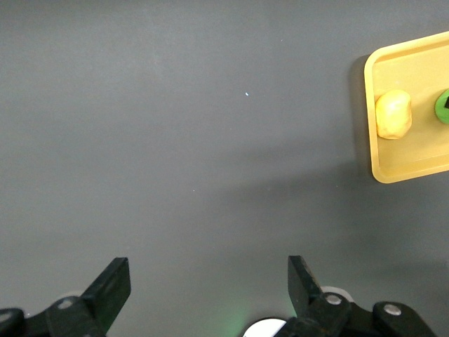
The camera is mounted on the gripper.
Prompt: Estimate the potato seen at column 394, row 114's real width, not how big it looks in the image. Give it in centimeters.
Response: 6.3 centimeters

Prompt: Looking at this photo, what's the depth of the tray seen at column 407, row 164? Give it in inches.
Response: 22.2 inches

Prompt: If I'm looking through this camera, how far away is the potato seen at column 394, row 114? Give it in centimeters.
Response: 49.3 centimeters

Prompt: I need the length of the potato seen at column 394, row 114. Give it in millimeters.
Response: 92 millimeters

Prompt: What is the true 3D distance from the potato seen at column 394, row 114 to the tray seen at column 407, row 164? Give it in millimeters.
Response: 137 millimeters

